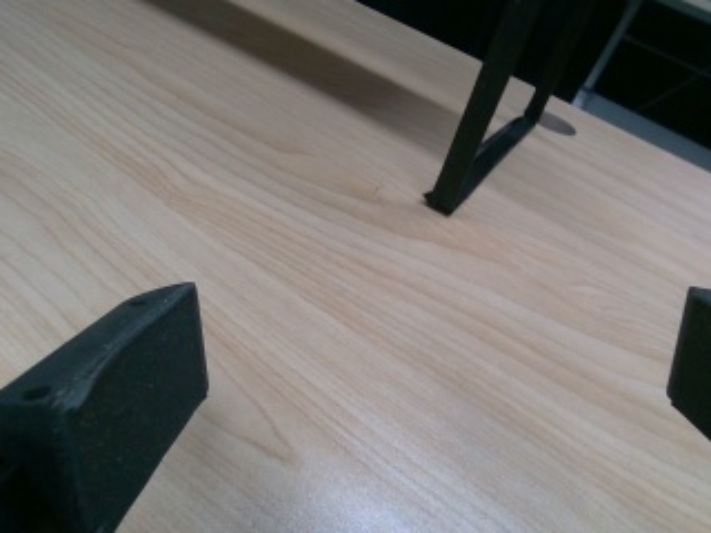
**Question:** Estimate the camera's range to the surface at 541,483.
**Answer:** I'd say 182 mm.

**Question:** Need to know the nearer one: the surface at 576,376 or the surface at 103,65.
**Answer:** Closer: the surface at 576,376

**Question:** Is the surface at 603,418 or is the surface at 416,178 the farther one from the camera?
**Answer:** The more distant is the surface at 416,178.

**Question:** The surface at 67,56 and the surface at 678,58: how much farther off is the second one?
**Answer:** Depth difference is 1121 mm.

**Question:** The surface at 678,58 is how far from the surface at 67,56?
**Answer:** ~1748 mm

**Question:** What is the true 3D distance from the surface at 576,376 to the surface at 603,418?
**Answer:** Estimated: 24 mm.

